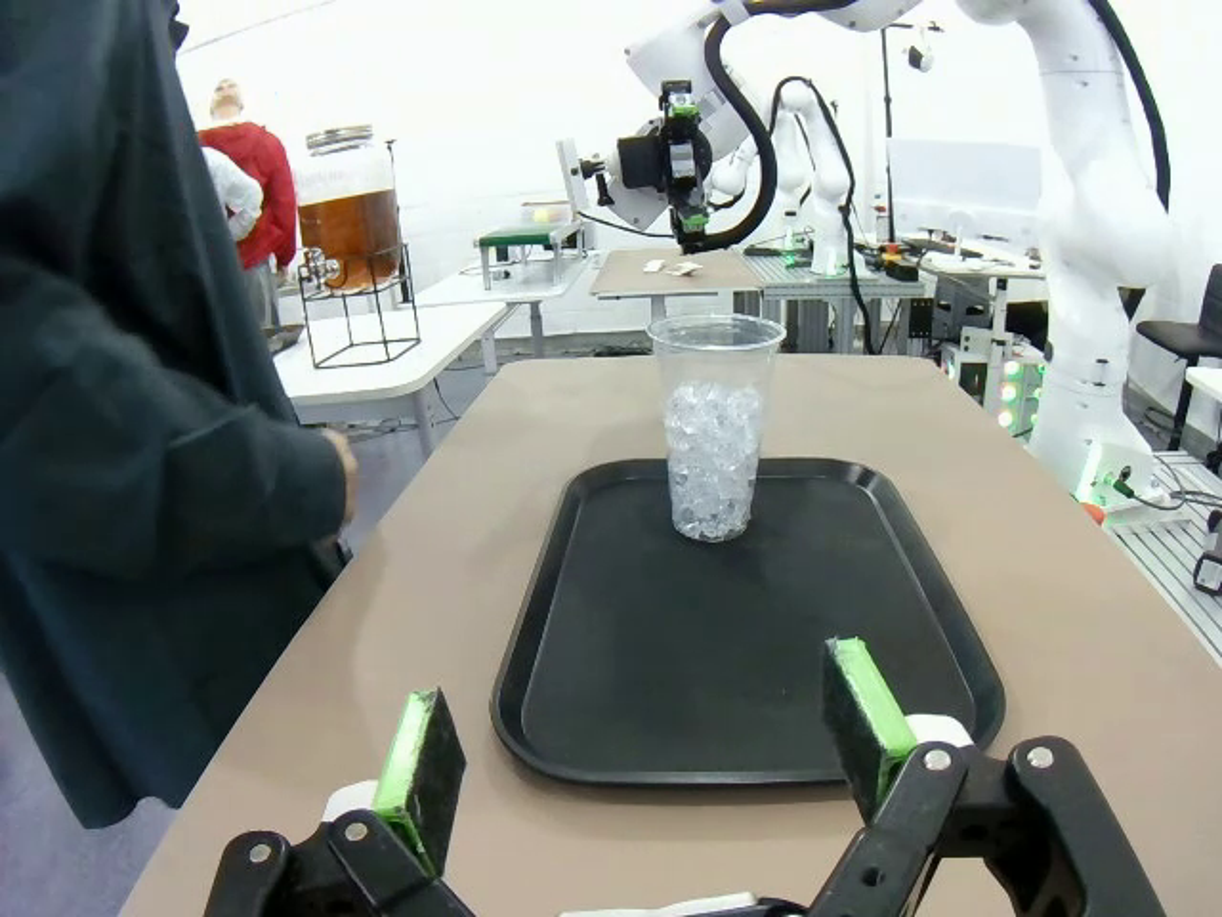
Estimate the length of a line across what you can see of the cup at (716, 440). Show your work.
Physical span ≈ 15.9 cm
Opposite edges: (716, 316), (716, 541)
Span in pixels = 541 − 316 = 225 px
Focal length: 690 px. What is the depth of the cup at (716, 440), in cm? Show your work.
Distance = focal length × physical span / span in pixels = 690 × 15.9 / 225 = 48.8 cm
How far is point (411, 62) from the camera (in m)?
3.31
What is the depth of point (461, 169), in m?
3.54
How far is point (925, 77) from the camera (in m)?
2.93
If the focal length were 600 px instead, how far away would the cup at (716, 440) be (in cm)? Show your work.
Distance = focal length × physical span / span in pixels = 600 × 15.9 / 225 = 42.4 cm
